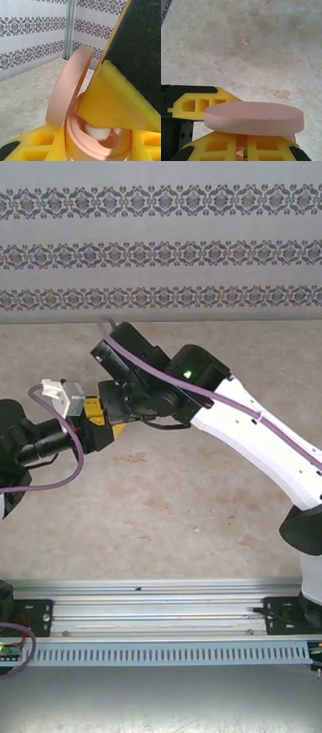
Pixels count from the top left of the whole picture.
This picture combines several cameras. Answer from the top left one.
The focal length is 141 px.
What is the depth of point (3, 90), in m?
0.509
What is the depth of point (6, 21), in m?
0.514
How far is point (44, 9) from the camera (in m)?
0.648
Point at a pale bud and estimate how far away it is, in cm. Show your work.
Position in the image: (98, 132)
Edges: (86, 131), (108, 135)
Apparent size = √((108 - 86)² + (135 - 131)²) = 22 px
Actual size ≈ 1.2 cm
Depth = focal length · actual size / apparent size = 141 · 1.2 / 22 = 7.7 cm
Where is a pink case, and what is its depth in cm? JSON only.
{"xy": [93, 152], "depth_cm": 6.5}
